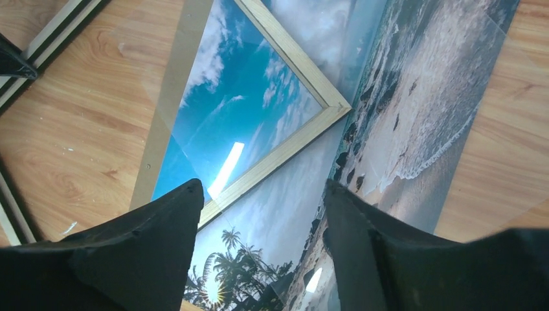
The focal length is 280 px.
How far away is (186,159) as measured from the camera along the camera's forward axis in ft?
1.076

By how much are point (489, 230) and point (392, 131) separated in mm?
125

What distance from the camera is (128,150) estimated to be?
1.154ft

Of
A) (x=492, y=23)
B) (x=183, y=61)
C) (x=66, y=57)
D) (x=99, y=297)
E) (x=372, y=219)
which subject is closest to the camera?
(x=99, y=297)

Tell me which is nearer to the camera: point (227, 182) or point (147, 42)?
point (227, 182)

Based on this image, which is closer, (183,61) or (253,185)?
(253,185)

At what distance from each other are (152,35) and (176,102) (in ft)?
0.316

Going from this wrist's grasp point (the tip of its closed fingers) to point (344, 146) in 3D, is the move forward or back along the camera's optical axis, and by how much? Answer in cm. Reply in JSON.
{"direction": "forward", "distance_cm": 13.5}

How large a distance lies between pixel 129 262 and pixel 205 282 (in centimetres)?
26.7

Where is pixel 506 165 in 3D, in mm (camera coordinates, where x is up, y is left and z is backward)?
(-11, -215, -252)

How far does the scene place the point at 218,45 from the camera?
1.060 ft

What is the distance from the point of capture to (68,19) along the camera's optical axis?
0.373 meters

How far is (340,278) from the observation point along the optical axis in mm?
113

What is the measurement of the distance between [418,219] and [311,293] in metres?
0.130

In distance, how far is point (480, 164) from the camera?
0.842 feet

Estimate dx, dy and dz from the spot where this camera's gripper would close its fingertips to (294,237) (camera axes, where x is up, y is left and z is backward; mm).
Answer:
(-70, -30, -143)

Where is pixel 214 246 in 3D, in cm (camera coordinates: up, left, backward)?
(-10.5, 6.5, -31.4)

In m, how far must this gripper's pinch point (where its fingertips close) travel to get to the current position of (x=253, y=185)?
0.158

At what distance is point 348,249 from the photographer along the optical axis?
100mm

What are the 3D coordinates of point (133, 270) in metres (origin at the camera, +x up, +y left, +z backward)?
(-0.033, 0.039, -0.078)

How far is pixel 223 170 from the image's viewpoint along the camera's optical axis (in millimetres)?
315

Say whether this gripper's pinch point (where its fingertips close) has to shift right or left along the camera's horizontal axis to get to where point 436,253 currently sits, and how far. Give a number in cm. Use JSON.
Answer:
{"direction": "right", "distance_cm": 3.3}

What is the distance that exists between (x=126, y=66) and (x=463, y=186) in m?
0.408

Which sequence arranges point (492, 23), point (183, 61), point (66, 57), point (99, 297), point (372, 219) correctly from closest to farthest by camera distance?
point (99, 297) → point (372, 219) → point (492, 23) → point (183, 61) → point (66, 57)

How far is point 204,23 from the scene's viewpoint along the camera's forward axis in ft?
1.078

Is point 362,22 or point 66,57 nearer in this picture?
point 362,22

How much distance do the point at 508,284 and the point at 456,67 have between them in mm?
285
